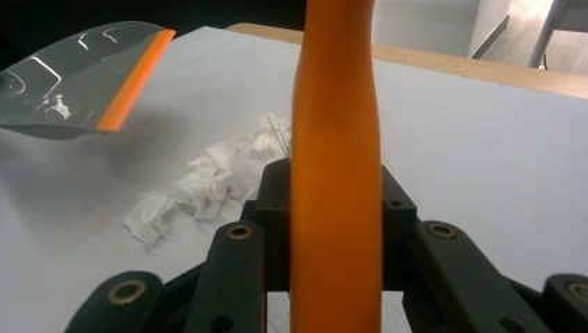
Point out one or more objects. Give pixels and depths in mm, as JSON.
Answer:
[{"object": "dustpan", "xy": [74, 76], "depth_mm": 314}]

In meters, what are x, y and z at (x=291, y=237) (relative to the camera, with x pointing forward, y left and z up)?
(0.074, 0.000, -0.017)

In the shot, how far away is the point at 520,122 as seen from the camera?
0.960ft

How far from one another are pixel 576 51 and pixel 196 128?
6.969ft

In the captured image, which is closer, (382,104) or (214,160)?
(214,160)

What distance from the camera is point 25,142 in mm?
391

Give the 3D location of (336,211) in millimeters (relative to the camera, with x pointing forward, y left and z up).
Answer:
(70, -10, -10)

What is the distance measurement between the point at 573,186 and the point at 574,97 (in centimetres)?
14.2

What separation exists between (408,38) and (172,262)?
170.6 cm

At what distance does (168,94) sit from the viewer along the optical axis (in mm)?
444

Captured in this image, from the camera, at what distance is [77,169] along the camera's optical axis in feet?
1.100

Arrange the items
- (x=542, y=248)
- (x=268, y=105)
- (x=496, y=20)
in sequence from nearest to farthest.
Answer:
(x=542, y=248), (x=268, y=105), (x=496, y=20)

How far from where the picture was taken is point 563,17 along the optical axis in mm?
1214

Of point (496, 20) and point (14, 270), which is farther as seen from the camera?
point (496, 20)

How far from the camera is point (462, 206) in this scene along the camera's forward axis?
23.0 cm

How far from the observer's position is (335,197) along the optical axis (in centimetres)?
7.0

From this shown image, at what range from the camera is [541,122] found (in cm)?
28.9

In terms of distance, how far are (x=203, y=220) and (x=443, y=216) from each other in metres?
0.191
